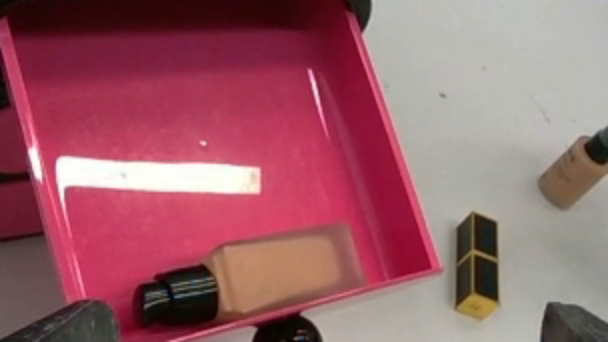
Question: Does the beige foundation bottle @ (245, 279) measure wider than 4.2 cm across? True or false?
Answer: False.

